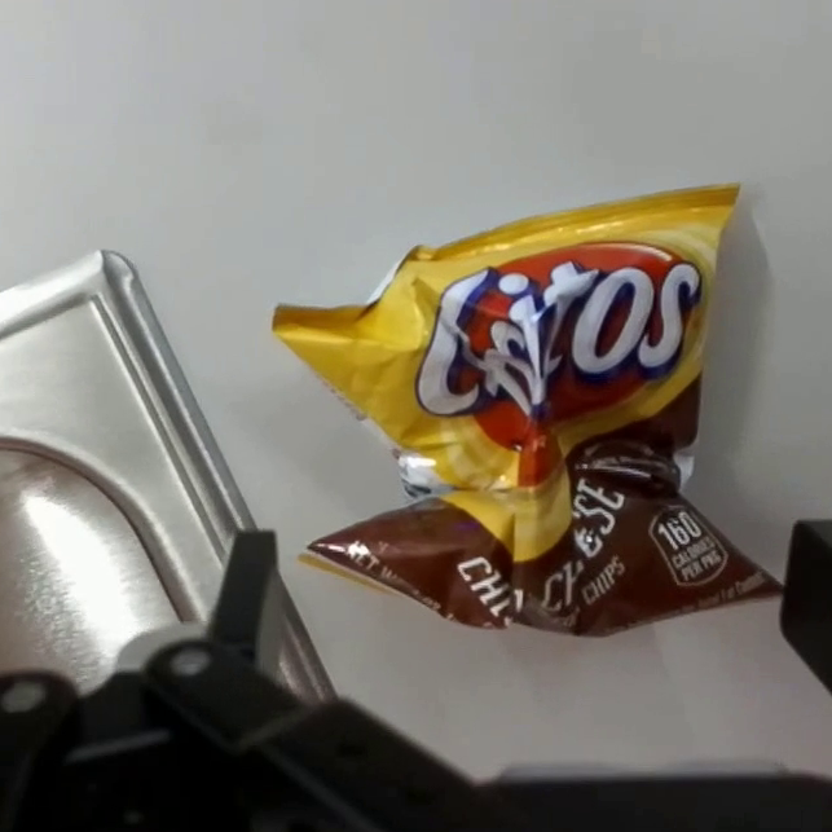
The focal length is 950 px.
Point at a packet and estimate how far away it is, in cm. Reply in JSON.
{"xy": [515, 360], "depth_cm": 21.5}
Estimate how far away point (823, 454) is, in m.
0.264
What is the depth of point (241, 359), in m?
0.269
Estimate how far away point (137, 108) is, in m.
0.251
